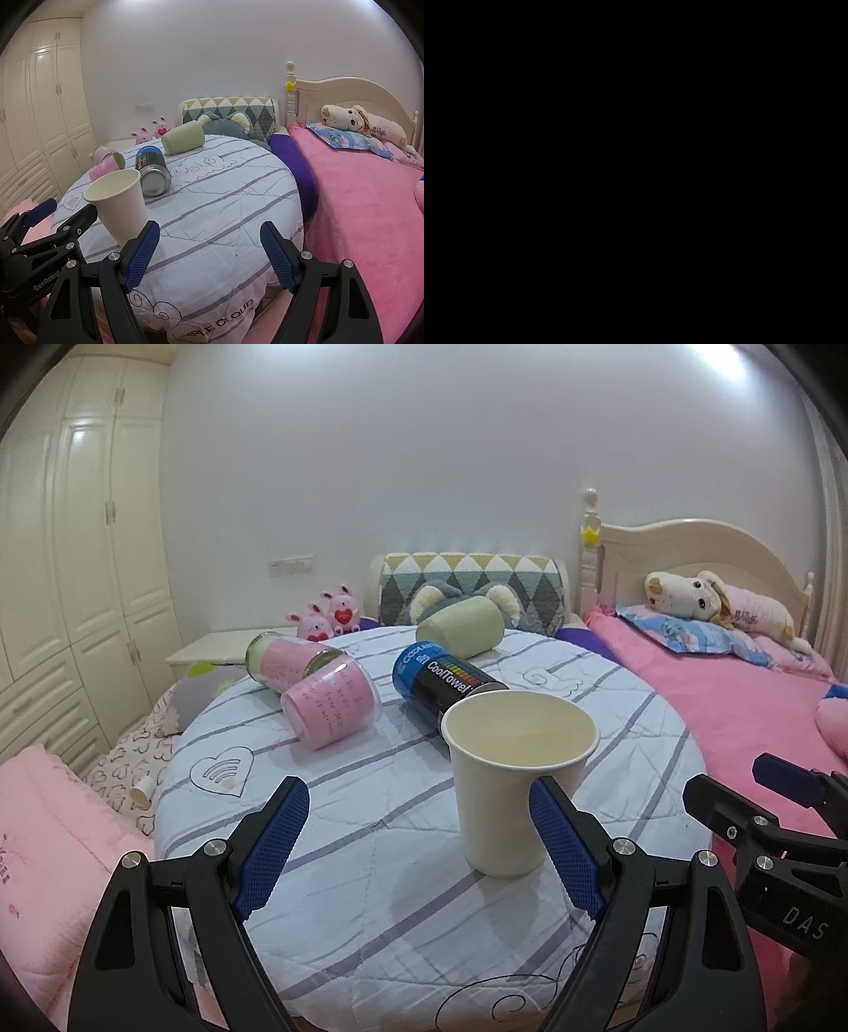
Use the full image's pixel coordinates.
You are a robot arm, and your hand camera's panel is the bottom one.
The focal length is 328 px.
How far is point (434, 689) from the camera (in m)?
0.26
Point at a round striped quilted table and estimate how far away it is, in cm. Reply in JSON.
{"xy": [381, 894], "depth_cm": 14.8}
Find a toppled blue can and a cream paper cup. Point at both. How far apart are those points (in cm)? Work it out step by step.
Toppled blue can: pixel (439, 679), depth ≈ 25.9 cm
Cream paper cup: pixel (517, 775), depth ≈ 11.5 cm
Difference in the image plane ≈ 4.4 cm
Depth difference = 25.9 − 11.5 = 14.4 cm
Total distance = √(difference in the image plane² + depth difference²) = √(4.4² + 14.4²) = 15.1 cm
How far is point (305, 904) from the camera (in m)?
0.14
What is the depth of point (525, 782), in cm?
11.6
